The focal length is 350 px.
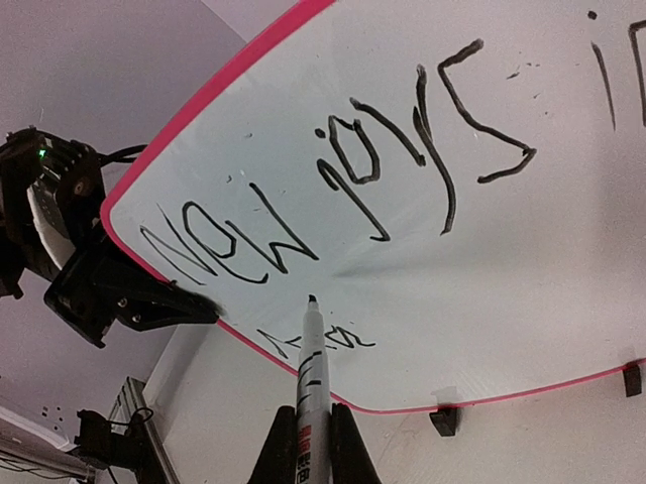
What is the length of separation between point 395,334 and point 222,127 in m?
0.138

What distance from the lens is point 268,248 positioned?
15.2 centimetres

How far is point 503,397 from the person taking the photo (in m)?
0.230

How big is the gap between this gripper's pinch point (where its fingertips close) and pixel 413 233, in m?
0.074

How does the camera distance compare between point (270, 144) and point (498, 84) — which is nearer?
point (498, 84)

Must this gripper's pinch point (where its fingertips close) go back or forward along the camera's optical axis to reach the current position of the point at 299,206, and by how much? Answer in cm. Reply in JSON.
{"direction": "forward", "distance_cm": 3.7}

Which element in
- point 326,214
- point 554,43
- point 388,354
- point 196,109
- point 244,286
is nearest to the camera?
point 554,43

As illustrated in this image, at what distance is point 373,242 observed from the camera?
0.137 m

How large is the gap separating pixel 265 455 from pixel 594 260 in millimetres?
148

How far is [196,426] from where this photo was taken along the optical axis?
47.6 centimetres

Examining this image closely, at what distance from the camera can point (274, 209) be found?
13.5 centimetres

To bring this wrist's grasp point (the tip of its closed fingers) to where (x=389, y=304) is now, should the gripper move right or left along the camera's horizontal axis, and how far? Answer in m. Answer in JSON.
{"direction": "right", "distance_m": 0.034}

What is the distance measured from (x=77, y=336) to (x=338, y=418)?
707 millimetres

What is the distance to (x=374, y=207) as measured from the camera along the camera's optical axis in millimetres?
124

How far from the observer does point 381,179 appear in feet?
0.377

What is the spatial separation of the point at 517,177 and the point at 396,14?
0.214 feet

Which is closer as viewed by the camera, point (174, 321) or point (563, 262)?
point (563, 262)

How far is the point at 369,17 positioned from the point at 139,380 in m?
0.806

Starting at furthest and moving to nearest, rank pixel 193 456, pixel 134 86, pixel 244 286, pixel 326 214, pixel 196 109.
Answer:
pixel 134 86 → pixel 193 456 → pixel 244 286 → pixel 326 214 → pixel 196 109

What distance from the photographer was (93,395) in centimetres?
60.8

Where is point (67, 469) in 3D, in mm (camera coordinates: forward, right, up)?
(558, -591, -538)

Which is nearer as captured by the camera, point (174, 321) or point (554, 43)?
point (554, 43)

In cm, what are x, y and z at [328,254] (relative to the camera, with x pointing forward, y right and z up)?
(14.8, 0.6, -0.5)

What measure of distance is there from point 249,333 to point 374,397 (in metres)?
0.122

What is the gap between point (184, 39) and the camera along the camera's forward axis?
0.589 metres

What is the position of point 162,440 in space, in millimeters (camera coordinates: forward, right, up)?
(515, -275, -353)

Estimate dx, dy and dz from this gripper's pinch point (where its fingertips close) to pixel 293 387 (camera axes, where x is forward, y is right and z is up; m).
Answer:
(0.304, -0.029, -0.124)
